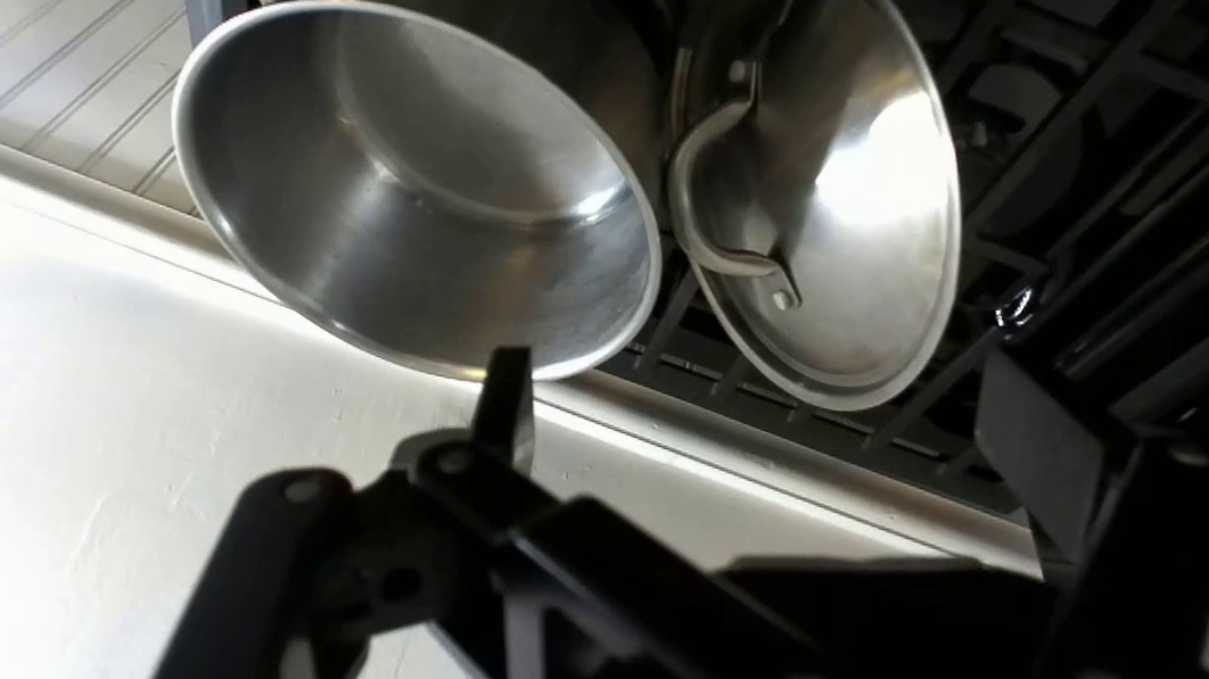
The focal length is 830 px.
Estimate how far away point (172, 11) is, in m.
0.73
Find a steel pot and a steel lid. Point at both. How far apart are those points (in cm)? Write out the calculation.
Steel pot: pixel (416, 157), depth ~ 42.2 cm
Steel lid: pixel (837, 203), depth ~ 30.4 cm
Gap in the image plane ~ 18.3 cm
Depth gap = 42.2 - 30.4 = 11.8 cm
Total distance = sqrt(gap in the image plane**2 + depth gap**2) = sqrt(18.3**2 + 11.8**2) = 21.8 cm
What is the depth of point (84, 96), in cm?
65.5
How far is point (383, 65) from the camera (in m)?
0.39
